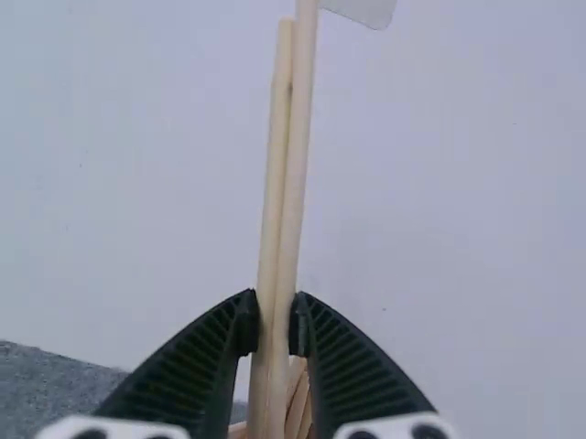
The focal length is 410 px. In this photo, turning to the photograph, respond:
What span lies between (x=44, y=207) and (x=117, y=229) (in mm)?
58

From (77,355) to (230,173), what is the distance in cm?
22.4

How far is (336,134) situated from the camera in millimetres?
293

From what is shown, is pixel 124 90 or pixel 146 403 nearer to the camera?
pixel 146 403

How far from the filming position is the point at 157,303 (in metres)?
0.352

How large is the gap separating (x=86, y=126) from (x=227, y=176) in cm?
10.7

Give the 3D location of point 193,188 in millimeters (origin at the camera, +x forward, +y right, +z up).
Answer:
(315, -83, 24)

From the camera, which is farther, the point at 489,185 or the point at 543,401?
the point at 543,401

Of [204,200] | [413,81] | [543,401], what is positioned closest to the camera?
[413,81]

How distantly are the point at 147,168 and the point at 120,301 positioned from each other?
122mm

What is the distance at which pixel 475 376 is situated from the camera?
36.1 centimetres

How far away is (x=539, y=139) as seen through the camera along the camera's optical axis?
288mm

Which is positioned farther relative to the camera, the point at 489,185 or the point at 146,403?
the point at 489,185

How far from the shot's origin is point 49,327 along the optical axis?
364 millimetres

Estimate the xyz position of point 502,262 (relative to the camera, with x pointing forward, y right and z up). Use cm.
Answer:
(32.4, 15.6, -3.3)

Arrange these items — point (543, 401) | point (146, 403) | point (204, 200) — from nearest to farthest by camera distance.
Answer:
point (146, 403) → point (204, 200) → point (543, 401)

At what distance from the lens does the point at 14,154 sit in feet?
1.015

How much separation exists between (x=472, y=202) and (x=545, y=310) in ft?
0.382

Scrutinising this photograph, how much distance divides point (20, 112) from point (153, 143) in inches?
3.80

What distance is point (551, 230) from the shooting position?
314mm

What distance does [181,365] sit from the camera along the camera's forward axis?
0.092m

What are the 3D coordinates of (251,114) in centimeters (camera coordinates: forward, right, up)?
(29.2, -3.6, 7.5)

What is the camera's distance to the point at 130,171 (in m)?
0.312
